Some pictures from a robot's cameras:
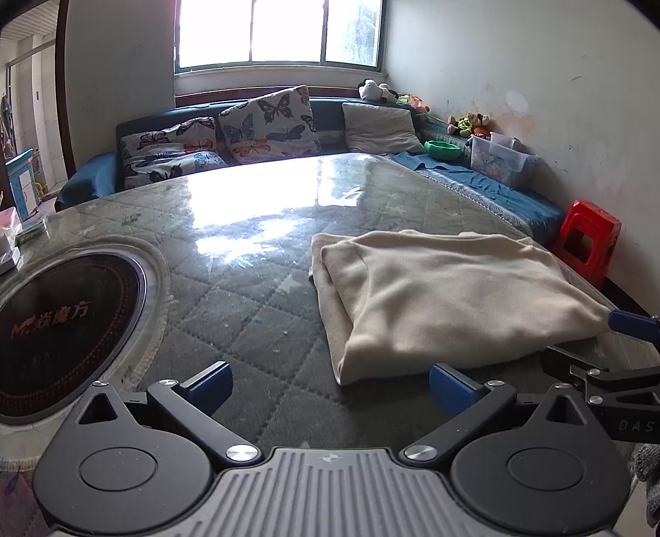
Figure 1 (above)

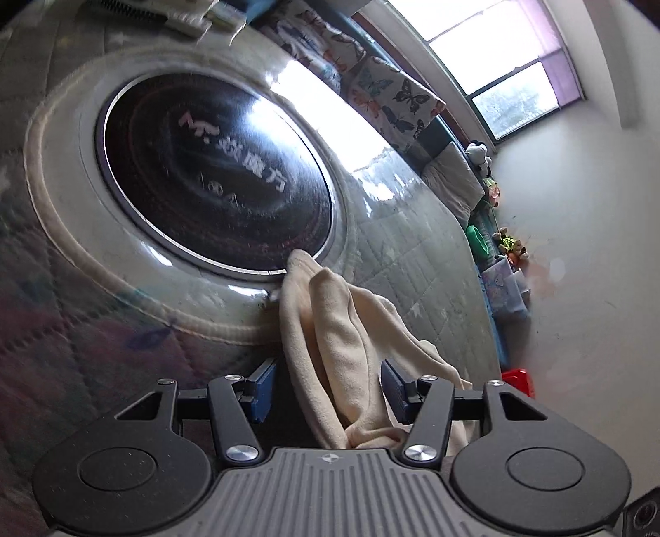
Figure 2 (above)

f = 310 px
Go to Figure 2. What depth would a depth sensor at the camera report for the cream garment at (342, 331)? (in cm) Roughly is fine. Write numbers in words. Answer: eighteen centimetres
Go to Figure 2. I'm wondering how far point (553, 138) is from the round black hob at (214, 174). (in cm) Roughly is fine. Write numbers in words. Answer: three hundred forty centimetres
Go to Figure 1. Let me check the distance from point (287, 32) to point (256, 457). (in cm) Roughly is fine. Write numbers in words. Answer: three hundred seventeen centimetres
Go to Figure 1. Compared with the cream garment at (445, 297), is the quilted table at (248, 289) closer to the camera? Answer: no
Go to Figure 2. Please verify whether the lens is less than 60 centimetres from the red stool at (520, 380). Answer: no
